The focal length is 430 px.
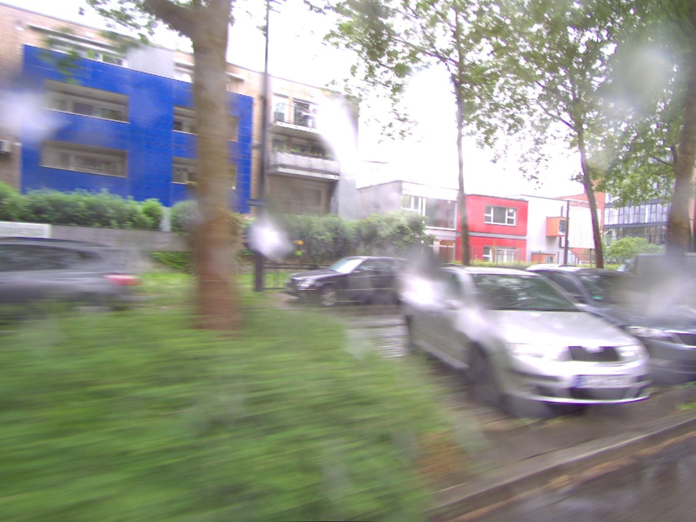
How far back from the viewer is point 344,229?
26078mm

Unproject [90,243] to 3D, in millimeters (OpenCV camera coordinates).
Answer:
(-4149, -264, 6753)

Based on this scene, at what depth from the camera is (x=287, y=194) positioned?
2754 centimetres

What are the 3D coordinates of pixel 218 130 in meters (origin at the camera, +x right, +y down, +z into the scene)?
(-1.32, -1.28, 4.33)

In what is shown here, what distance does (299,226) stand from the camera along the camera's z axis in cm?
2550

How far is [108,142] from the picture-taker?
23.1 metres

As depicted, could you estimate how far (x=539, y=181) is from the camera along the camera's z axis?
20374mm

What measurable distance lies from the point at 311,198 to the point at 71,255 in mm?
22408

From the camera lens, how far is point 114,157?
2350cm

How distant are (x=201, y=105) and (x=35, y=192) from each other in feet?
59.4

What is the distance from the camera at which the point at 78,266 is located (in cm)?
661

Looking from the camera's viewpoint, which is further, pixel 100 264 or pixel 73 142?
pixel 73 142

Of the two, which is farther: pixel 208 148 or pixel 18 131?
pixel 18 131

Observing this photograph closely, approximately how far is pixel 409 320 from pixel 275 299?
300cm

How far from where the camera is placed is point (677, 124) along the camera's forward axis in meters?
9.12

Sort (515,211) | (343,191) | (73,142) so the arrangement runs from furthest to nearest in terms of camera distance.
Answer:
(515,211) → (343,191) → (73,142)

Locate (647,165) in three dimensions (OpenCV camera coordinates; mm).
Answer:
(21042, -6488, 31032)

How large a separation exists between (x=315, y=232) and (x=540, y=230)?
91.5 feet

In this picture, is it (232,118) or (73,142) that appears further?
(73,142)

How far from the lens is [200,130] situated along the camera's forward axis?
424 centimetres

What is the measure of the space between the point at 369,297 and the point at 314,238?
13.0 metres

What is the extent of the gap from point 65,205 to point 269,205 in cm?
962

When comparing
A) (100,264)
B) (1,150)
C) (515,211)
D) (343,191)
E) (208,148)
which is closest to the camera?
(208,148)
